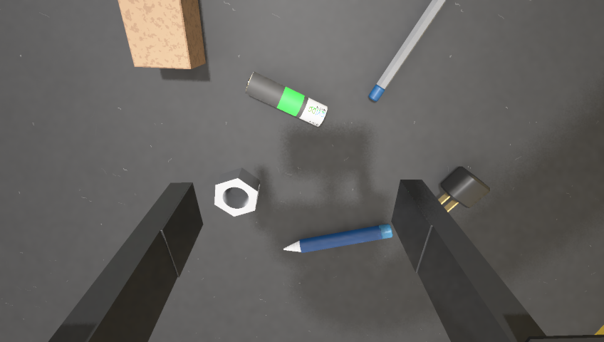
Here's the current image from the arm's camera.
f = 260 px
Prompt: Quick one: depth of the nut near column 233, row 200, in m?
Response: 0.259

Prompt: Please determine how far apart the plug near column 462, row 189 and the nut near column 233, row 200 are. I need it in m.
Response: 0.217

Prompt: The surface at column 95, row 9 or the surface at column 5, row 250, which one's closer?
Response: surface at column 95, row 9

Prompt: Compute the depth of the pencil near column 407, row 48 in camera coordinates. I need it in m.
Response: 0.196

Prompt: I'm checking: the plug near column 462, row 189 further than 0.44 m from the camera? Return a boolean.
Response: False

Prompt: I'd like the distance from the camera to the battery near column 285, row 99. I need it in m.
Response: 0.203

